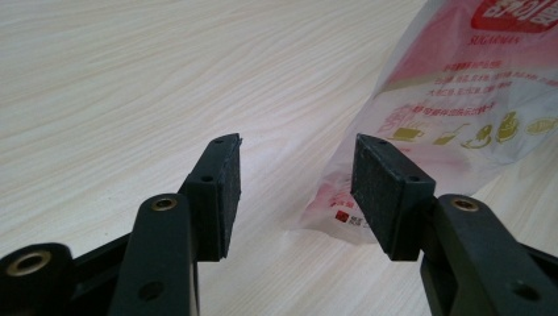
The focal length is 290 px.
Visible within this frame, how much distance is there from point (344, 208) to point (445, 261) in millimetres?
116

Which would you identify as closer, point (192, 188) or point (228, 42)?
point (192, 188)

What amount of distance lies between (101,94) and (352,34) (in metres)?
0.304

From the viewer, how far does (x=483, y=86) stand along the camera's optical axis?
102mm

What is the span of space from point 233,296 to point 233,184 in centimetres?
11.7

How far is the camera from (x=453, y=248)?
63 mm

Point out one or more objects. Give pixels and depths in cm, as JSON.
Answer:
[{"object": "pouch", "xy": [459, 84], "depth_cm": 9.8}]

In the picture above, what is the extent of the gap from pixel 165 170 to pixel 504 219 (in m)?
0.294

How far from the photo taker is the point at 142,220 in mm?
67

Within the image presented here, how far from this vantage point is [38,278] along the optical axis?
54mm

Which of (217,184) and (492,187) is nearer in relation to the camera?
(217,184)

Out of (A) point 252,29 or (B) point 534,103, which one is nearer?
(B) point 534,103

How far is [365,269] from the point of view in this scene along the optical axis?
0.677ft

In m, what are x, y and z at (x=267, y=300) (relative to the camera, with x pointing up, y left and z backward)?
(-0.093, 0.007, -0.185)

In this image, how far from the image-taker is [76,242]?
18.7 cm

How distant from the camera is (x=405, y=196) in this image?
0.078 metres

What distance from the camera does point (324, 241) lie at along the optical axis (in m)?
0.213

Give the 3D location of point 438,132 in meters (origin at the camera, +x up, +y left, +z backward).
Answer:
(0.011, -0.067, -0.119)
